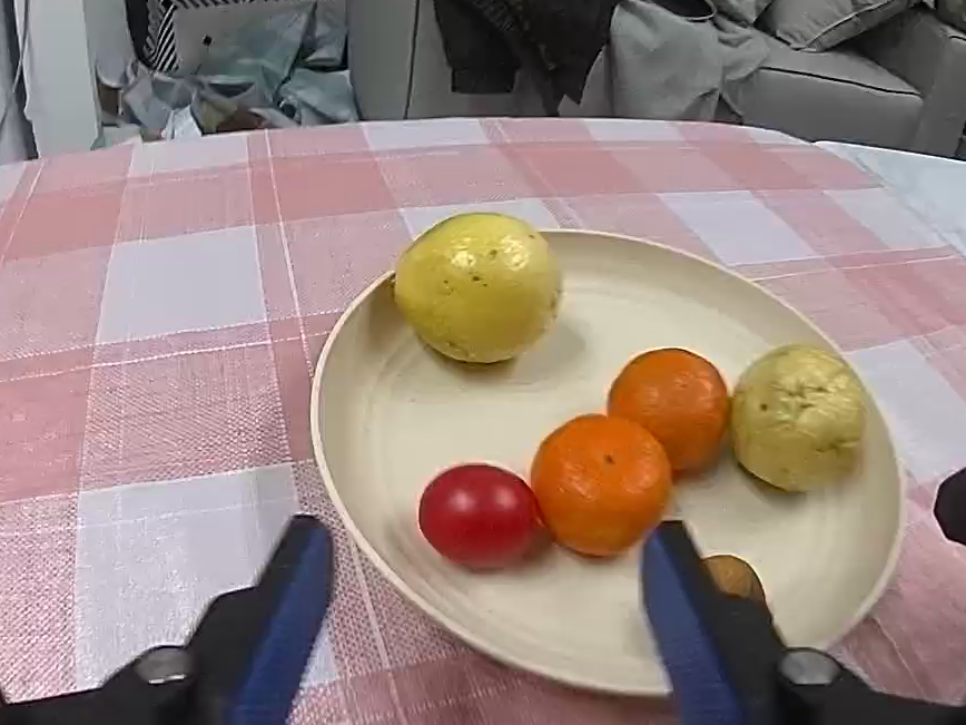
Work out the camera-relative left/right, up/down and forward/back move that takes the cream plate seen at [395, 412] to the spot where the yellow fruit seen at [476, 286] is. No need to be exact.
right: 3 cm; up: 4 cm; back: 1 cm
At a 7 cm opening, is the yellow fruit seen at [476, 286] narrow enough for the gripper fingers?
yes
